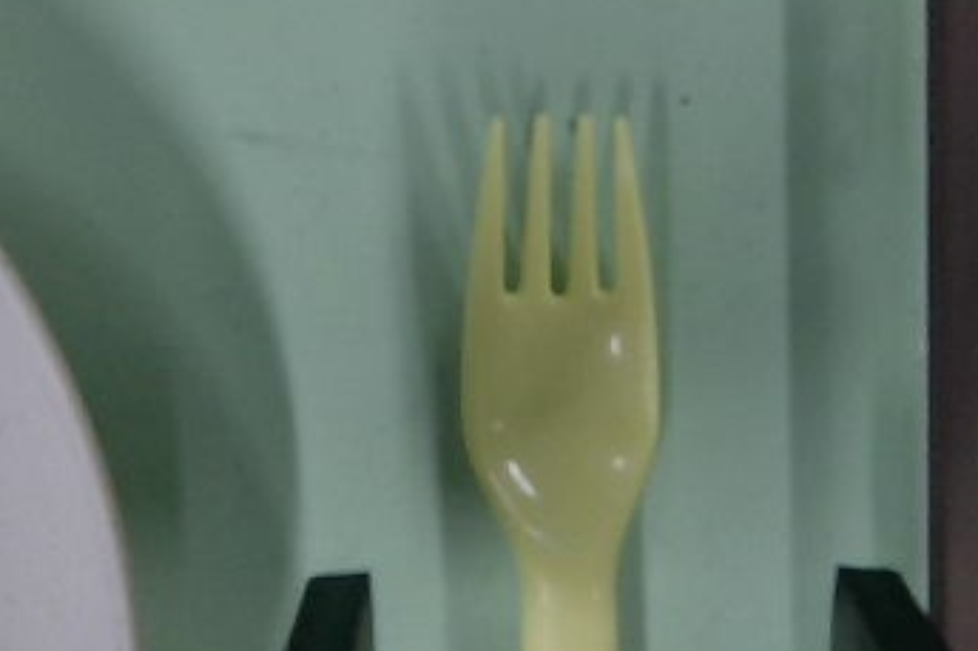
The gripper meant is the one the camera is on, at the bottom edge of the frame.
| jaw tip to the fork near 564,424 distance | 27 millimetres |
